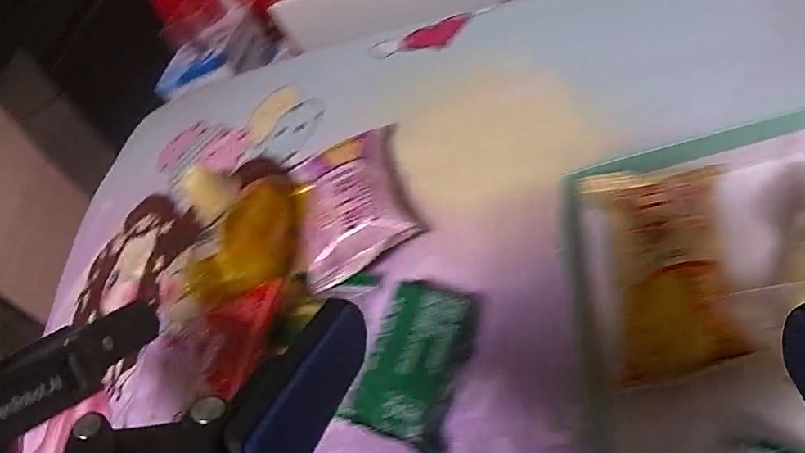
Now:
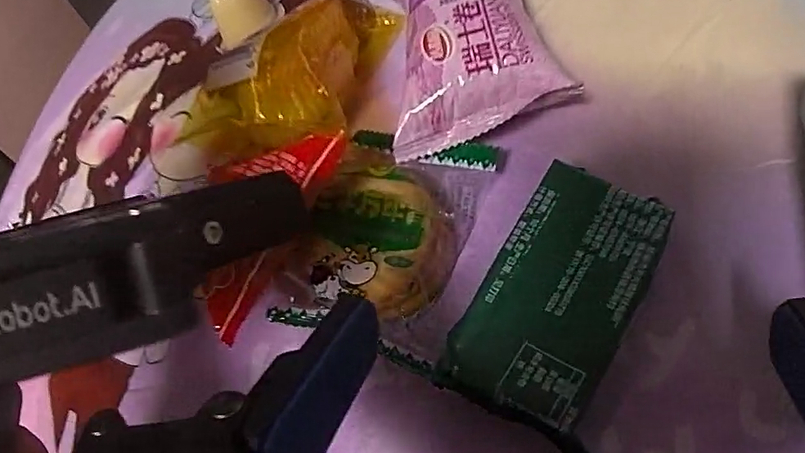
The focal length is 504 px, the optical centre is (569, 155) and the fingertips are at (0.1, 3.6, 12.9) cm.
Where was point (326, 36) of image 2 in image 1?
[264, 212]
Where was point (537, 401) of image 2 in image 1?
[398, 424]
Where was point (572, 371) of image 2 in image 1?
[418, 404]
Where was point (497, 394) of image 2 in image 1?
[376, 423]
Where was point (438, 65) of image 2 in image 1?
[330, 226]
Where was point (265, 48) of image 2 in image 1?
[226, 229]
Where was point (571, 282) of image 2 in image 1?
[408, 353]
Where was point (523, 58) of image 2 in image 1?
[377, 215]
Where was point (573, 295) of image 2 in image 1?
[409, 361]
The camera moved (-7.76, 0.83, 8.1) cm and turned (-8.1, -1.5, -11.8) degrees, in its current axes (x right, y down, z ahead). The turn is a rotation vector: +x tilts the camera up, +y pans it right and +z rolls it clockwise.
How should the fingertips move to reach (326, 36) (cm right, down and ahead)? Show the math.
In image 1: (264, 212)
Lens distortion: too large to triangulate
Estimated depth ≈ 17.7 cm
Right of the camera ≈ -9.5 cm
Down from the camera ≈ -4.7 cm
From the fingertips = (right, down, depth) - fingertips = (-9.5, -4.7, 17.7) - (0.1, 3.6, 12.9) = (-9.6, -8.3, 4.8) cm
Between the fingers? no
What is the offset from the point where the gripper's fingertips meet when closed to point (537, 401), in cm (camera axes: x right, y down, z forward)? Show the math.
In image 1: (398, 424)
Lens distortion: too large to triangulate
Estimated depth ≈ 11.5 cm
Right of the camera ≈ -0.8 cm
Down from the camera ≈ 6.1 cm
From the fingertips = (right, down, depth) - fingertips = (-0.8, 6.1, 11.5) - (0.1, 3.6, 12.9) = (-0.9, 2.5, -1.4) cm
Between the fingers? no
